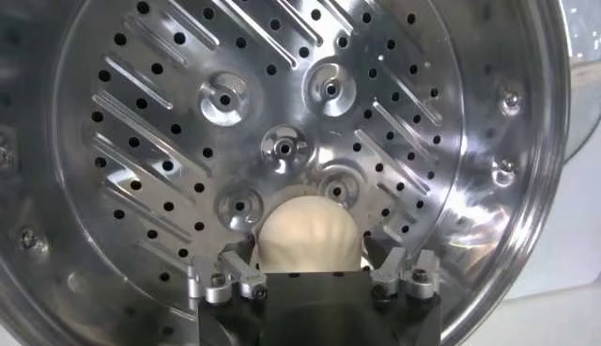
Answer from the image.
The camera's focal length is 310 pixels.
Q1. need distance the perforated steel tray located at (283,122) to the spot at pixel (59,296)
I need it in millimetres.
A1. It's about 160 mm.

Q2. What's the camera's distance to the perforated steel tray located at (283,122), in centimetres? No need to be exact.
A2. Depth: 21 cm.

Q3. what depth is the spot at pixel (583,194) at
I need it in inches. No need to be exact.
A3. 19 in, roughly.

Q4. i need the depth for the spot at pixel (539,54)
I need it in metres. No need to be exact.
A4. 0.18 m, roughly.

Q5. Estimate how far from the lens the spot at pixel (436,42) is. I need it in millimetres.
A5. I'd estimate 222 mm.

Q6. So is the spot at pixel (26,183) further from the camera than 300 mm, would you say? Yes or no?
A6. no

